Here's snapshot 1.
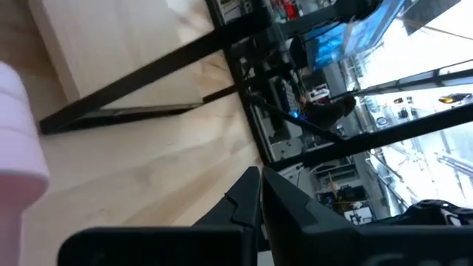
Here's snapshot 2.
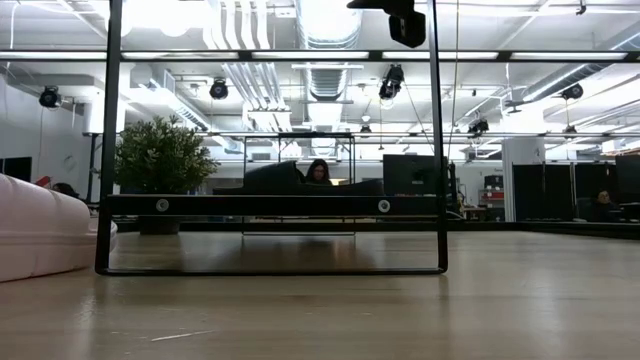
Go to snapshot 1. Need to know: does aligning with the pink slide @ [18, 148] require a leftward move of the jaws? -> Yes
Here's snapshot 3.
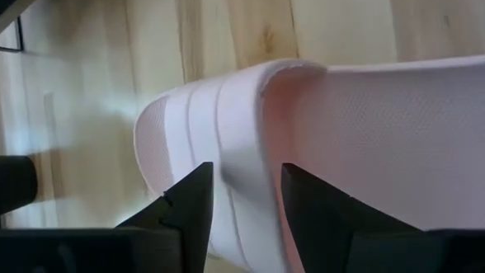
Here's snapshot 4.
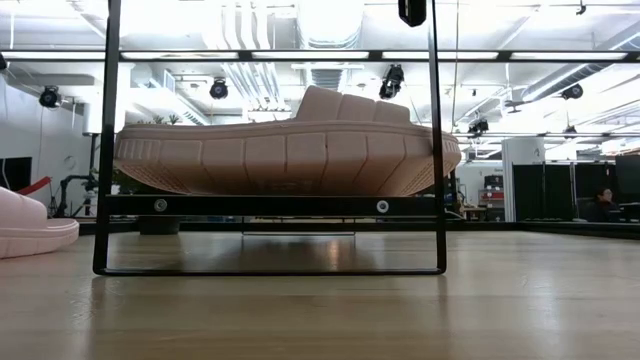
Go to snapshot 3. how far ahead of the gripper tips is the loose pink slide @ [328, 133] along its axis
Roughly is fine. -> 4 cm
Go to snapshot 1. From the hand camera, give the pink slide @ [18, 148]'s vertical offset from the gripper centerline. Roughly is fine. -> Up by 1 cm
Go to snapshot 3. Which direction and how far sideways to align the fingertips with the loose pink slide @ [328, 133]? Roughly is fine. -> Right by 5 cm
